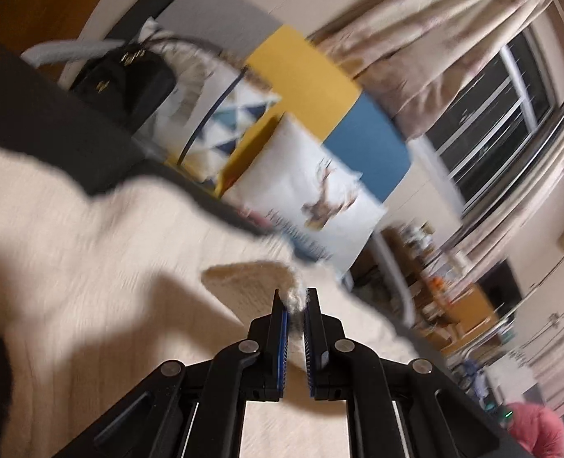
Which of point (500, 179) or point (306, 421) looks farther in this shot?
point (500, 179)

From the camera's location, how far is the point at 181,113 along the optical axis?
0.584 metres

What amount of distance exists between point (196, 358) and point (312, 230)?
0.668 m

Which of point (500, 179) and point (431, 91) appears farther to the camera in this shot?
point (500, 179)

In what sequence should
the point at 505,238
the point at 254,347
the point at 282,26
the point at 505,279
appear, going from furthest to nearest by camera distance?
1. the point at 505,279
2. the point at 505,238
3. the point at 282,26
4. the point at 254,347

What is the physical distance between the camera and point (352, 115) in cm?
81.6

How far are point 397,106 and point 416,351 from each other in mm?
850

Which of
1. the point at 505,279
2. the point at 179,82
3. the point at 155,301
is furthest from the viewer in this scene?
the point at 505,279

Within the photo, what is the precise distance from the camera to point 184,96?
0.570 metres

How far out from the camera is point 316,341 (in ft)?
0.268

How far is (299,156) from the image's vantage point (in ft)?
2.357

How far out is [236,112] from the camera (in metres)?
0.622

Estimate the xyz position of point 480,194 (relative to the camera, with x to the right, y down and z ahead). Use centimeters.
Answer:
(140.0, -25.1, 139.0)

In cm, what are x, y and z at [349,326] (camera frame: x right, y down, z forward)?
(8.7, 12.6, 30.5)

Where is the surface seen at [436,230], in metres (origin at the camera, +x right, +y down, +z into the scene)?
(0.996, 0.006, 1.427)

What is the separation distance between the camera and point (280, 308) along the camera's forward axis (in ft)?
0.345

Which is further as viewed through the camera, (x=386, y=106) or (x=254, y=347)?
(x=386, y=106)

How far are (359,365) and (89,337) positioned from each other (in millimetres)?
136

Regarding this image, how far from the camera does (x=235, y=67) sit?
1.993 feet

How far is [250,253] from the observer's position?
0.268m

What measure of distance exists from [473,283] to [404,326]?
1974 mm

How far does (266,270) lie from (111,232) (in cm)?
11.8

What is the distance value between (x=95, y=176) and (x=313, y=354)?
24.6 cm
